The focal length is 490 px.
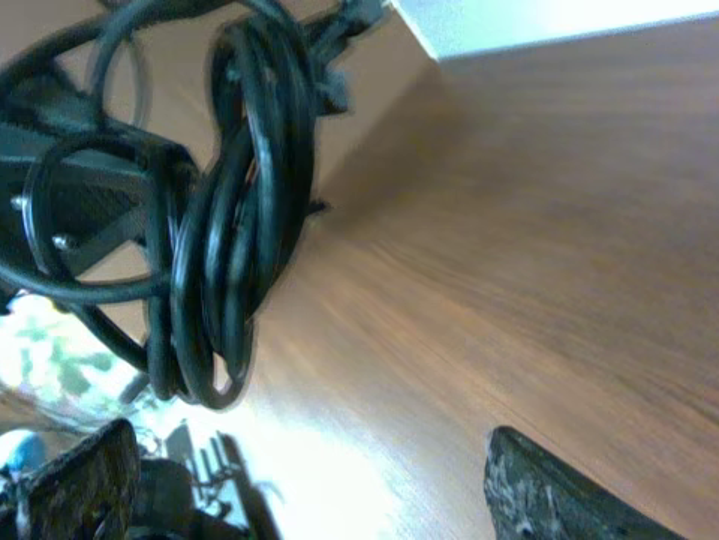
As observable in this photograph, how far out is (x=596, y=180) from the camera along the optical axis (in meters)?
0.516

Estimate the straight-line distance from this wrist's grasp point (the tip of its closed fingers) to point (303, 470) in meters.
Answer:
0.464

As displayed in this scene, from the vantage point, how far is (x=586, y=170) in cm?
53.4

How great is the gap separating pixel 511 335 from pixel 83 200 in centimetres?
38.4

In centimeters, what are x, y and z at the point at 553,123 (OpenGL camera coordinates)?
(23.8, 18.1, -62.3)

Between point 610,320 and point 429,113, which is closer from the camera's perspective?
point 610,320

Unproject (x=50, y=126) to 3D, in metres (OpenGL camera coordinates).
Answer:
(-0.117, 0.054, -0.173)

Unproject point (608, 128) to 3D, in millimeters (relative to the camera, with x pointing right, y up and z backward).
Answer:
(270, 154, -553)

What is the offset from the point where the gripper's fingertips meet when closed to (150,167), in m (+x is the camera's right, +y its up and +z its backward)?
(-0.063, 0.070, -0.066)

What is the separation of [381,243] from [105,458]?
631mm

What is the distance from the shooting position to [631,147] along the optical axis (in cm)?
51.5

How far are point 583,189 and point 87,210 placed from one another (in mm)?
480

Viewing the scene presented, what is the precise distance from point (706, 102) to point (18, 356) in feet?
8.392

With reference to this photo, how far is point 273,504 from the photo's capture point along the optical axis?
51.5cm

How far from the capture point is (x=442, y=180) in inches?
27.67

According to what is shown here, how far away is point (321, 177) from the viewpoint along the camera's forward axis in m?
0.977

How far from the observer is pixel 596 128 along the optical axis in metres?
0.565

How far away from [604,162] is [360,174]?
1.465 ft

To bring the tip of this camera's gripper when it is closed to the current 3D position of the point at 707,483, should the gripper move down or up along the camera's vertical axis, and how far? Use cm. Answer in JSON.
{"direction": "down", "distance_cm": 9.2}

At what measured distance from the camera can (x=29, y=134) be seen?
17.2 cm

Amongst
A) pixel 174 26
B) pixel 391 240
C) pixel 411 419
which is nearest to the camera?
pixel 411 419

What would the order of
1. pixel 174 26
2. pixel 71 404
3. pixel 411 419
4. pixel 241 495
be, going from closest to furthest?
1. pixel 411 419
2. pixel 241 495
3. pixel 174 26
4. pixel 71 404

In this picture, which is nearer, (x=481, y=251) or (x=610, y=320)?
(x=610, y=320)

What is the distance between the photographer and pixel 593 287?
439mm

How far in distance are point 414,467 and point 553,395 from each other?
0.135 metres

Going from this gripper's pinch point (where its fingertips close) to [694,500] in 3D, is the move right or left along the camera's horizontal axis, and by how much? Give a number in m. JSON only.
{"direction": "right", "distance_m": 0.206}

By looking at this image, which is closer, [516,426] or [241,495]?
[516,426]
